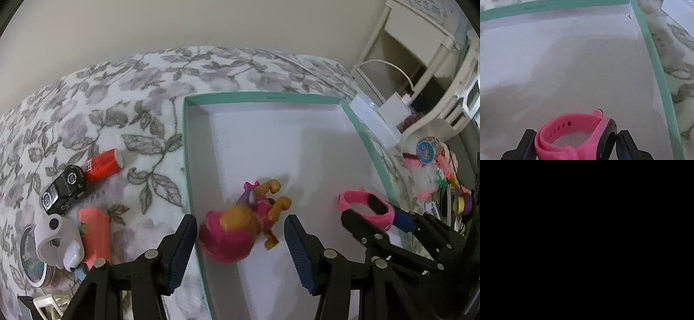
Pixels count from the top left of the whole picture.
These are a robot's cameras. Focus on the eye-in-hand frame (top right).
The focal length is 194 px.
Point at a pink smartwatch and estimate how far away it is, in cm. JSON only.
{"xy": [559, 157], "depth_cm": 9.7}
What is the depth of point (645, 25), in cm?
17.3
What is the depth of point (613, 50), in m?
0.192
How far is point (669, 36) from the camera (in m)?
0.202
